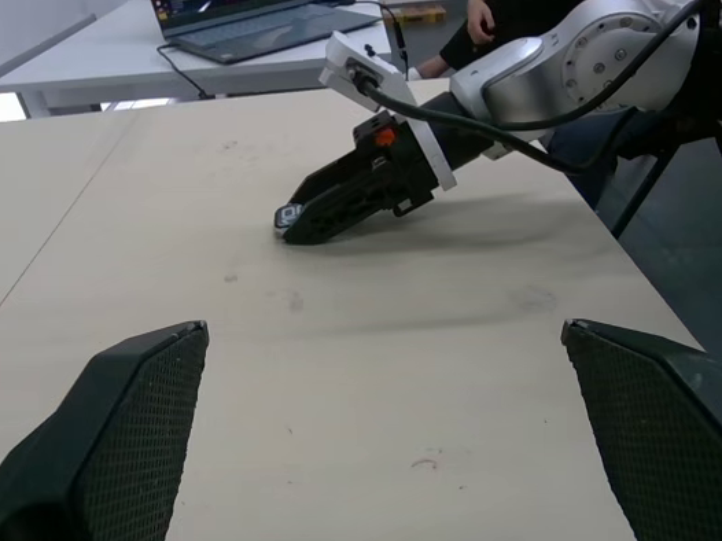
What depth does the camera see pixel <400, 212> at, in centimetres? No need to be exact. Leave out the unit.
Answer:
37
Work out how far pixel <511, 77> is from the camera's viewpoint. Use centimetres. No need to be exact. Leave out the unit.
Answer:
32
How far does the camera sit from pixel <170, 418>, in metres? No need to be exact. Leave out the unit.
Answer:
0.08
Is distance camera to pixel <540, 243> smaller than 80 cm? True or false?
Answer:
True.
